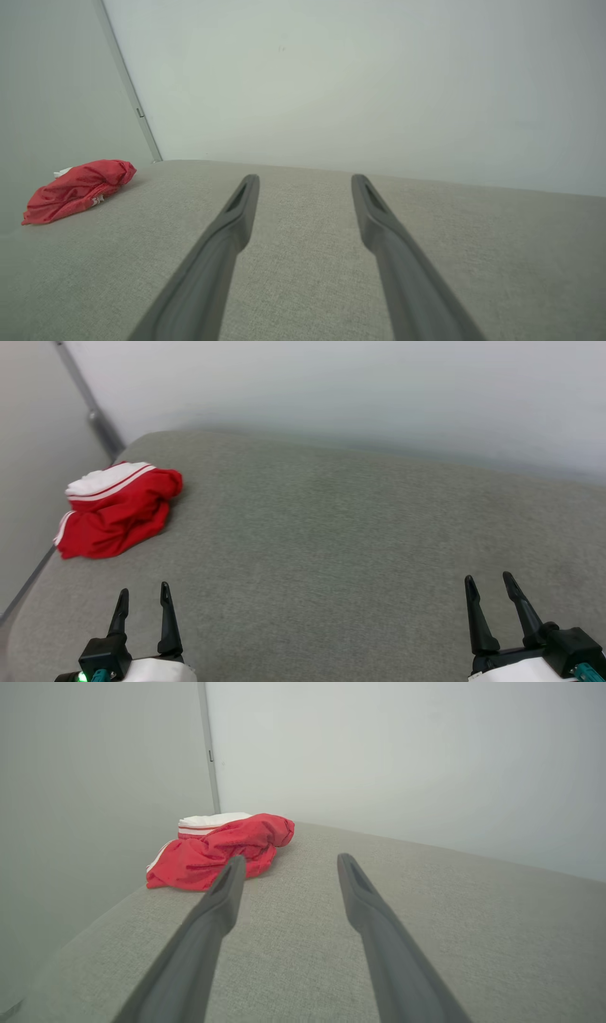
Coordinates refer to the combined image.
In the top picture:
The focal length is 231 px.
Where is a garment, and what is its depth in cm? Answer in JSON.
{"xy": [76, 189], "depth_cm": 41.6}
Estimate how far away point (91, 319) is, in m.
0.22
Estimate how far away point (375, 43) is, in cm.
50.3
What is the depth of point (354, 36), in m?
0.51
